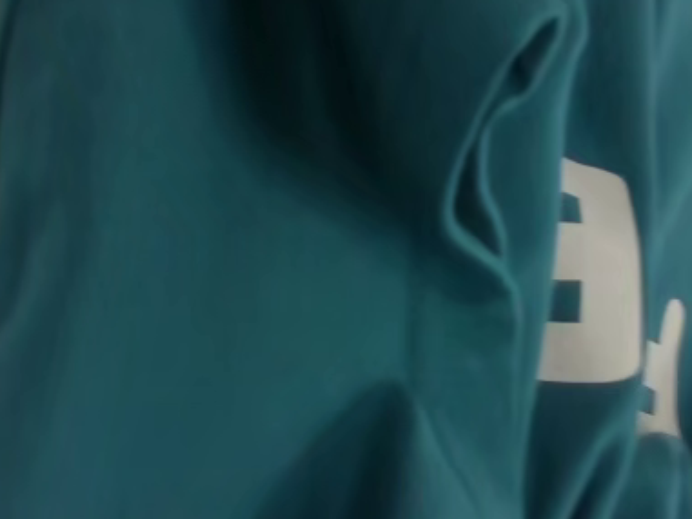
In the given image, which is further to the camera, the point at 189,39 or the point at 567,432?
the point at 567,432

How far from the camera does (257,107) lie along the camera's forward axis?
166 millimetres

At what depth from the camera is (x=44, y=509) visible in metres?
0.13

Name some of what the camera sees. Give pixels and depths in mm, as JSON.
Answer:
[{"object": "letters", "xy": [589, 296], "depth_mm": 241}]

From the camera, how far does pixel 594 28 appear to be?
27.5 cm

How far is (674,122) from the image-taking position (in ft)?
1.05

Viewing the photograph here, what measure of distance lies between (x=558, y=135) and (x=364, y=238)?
0.06 meters

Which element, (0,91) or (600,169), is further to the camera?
(600,169)

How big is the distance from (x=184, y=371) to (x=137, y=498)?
19 mm

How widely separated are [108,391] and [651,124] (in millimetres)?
174

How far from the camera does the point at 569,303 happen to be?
23.8 centimetres

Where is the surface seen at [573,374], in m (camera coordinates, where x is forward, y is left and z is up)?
(0.238, -0.048, -0.025)

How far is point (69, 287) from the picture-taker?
139 millimetres

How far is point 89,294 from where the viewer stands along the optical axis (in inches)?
5.53

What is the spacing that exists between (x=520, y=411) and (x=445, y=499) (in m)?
0.04

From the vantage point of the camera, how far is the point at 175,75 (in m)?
0.15

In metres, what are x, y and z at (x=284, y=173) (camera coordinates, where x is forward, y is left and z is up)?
(0.169, 0.009, 0.013)

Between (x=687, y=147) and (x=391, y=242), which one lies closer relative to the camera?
(x=391, y=242)
